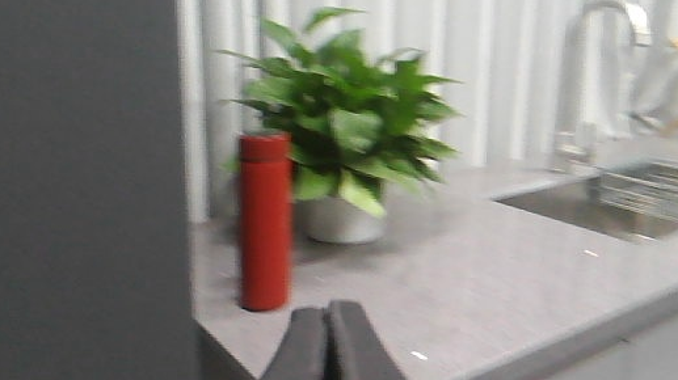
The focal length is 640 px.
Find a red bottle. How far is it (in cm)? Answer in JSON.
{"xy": [264, 220], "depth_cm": 78.2}
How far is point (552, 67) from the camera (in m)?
1.48
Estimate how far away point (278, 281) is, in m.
0.81
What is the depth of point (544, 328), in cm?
76.7
